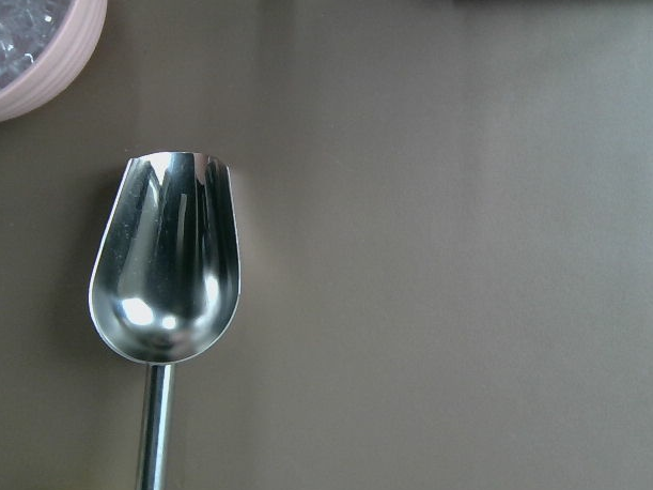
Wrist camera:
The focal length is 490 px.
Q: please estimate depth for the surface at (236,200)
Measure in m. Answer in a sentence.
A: Relative to the camera, the surface at (236,200) sits at a depth of 0.364 metres.
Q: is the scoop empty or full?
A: empty
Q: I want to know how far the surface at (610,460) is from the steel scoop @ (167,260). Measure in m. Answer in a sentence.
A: As the crow flies, the surface at (610,460) to the steel scoop @ (167,260) is 0.355 metres.
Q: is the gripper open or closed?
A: can't tell, its fingers aren't clearly in view
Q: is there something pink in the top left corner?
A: yes, there is
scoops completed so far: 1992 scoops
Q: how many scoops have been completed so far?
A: 1992 scoops have been completed so far.
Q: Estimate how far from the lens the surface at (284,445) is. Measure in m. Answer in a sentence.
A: Relative to the camera, the surface at (284,445) sits at a depth of 0.364 metres.
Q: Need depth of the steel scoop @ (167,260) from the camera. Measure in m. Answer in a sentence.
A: In this image, the depth of the steel scoop @ (167,260) is roughly 0.343 metres.
